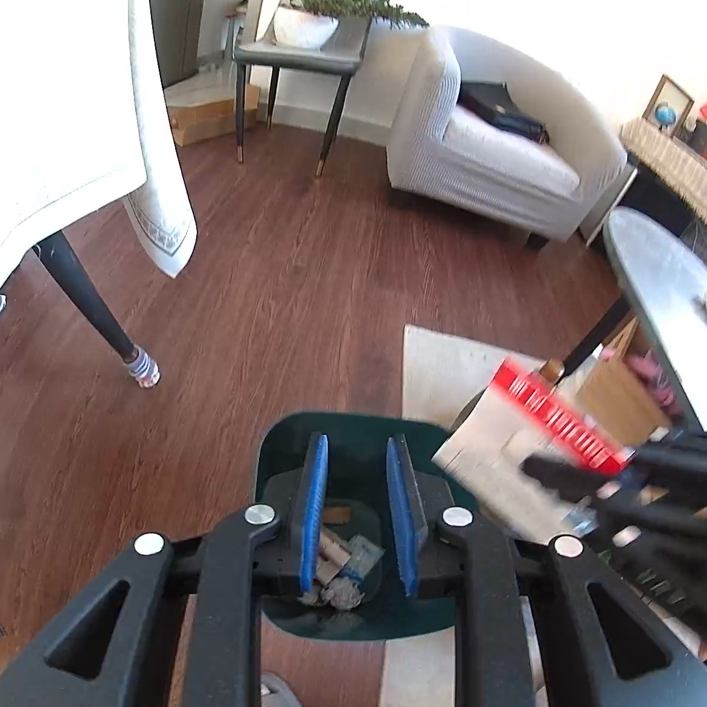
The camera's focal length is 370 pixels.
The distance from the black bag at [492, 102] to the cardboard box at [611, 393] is one hundred sixteen centimetres.
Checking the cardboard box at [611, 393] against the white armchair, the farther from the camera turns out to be the white armchair.
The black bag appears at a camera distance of one hundred two centimetres.
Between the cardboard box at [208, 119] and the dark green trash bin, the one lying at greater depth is the cardboard box.
